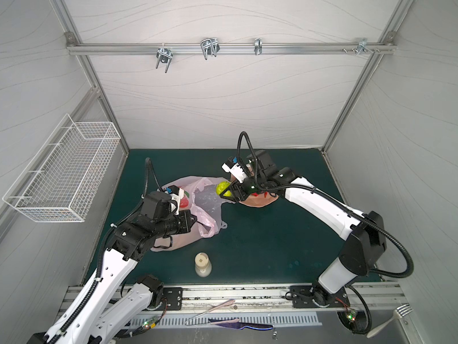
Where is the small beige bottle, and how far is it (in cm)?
(203, 268), 74.6 cm
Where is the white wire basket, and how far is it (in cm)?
(61, 180), 70.3 cm
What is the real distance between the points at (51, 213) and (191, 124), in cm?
73.9
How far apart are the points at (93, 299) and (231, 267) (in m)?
0.53
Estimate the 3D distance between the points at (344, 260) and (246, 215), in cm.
49.4
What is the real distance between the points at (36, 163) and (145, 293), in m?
0.52
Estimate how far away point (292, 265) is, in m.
0.83
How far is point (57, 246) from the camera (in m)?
0.72
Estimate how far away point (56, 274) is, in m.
0.72
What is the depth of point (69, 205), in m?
0.55
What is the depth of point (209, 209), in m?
0.99
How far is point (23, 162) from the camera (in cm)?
61.1
